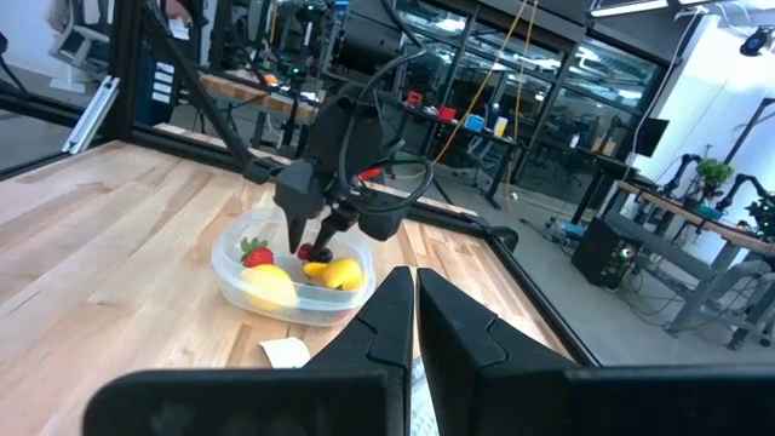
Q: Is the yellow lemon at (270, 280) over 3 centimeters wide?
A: yes
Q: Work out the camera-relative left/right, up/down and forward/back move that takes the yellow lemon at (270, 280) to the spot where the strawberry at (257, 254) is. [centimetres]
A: 2.5 left / 2.1 up / 3.8 forward
